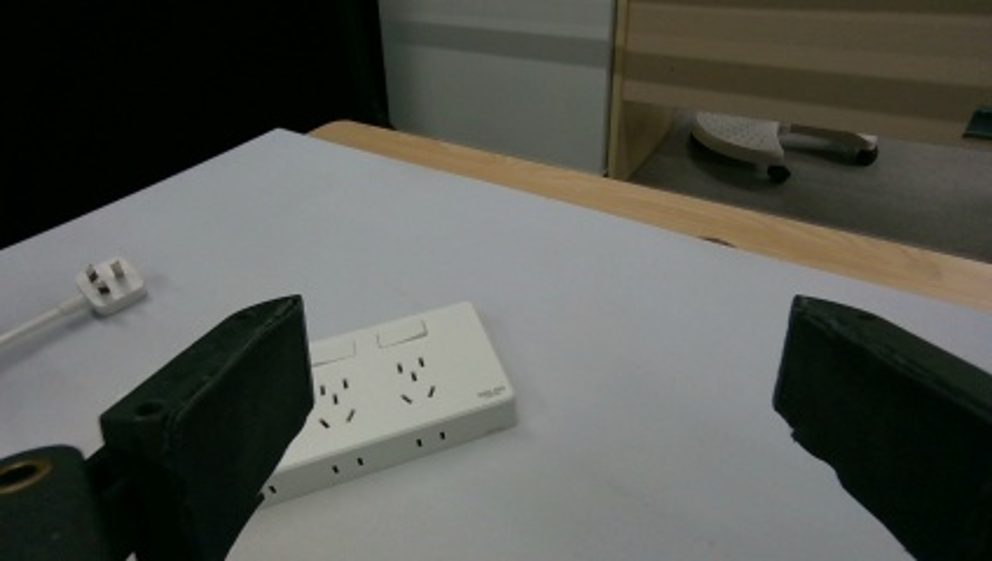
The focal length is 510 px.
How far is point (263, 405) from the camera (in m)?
0.075
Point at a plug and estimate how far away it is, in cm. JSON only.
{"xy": [108, 281], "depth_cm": 38.0}
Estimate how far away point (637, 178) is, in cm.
173.5
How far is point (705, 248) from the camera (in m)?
0.398
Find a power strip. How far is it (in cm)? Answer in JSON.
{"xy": [410, 384], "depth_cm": 28.0}
